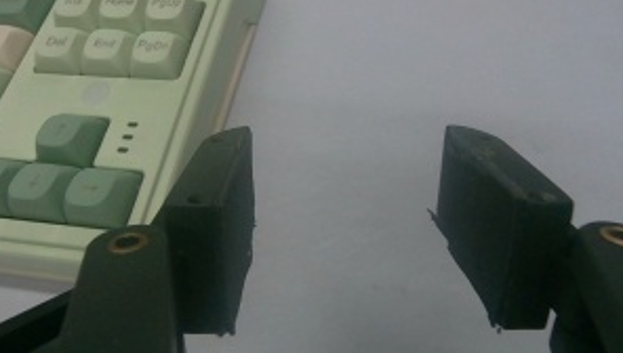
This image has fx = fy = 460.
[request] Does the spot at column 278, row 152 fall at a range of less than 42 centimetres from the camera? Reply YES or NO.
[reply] YES
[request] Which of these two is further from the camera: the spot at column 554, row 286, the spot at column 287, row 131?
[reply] the spot at column 287, row 131
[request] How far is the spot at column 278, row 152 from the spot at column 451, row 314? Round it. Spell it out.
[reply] eight centimetres
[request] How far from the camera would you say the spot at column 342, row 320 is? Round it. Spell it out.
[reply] fourteen centimetres
